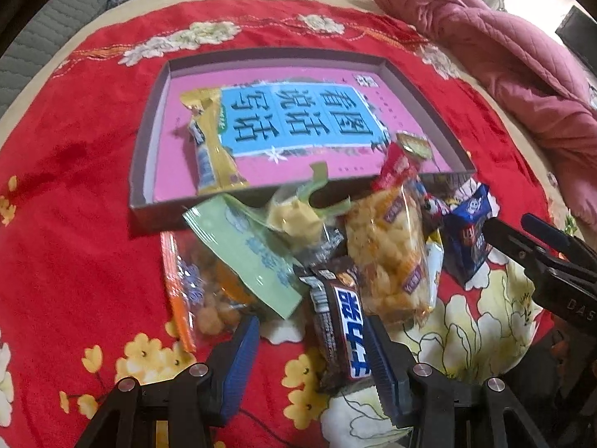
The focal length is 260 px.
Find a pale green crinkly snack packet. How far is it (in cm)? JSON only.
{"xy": [246, 246], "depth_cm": 14.1}
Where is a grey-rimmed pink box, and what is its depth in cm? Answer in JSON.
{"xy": [163, 169], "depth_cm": 17.4}
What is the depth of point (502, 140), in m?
0.325
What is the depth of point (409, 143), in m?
0.208
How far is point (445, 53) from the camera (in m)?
0.496
